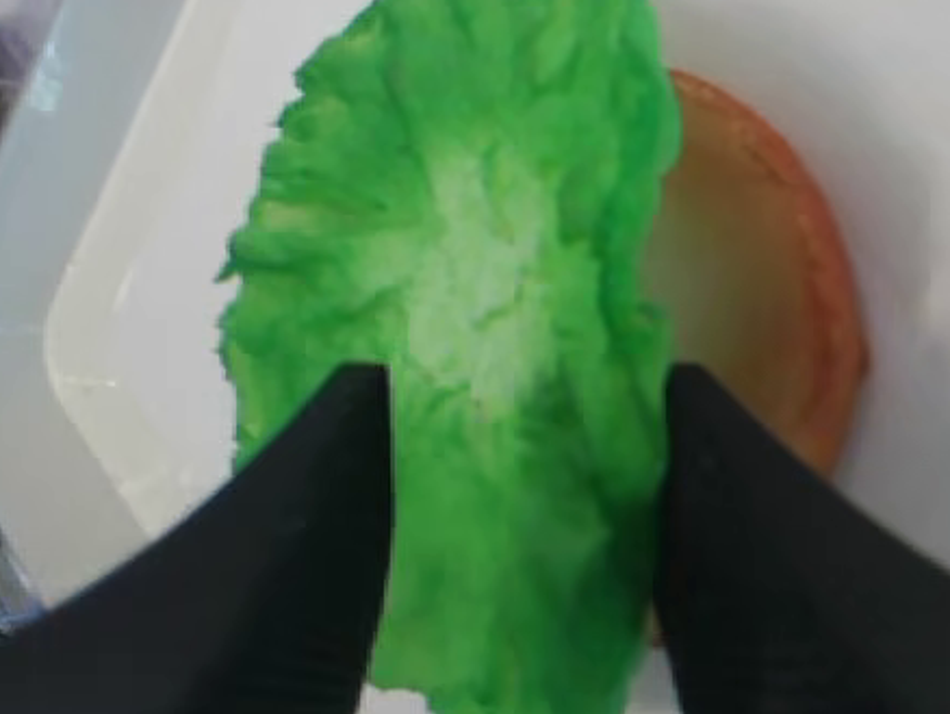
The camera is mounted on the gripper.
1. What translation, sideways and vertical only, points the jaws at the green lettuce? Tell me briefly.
You'd go 0.008 meters left and 0.030 meters up.
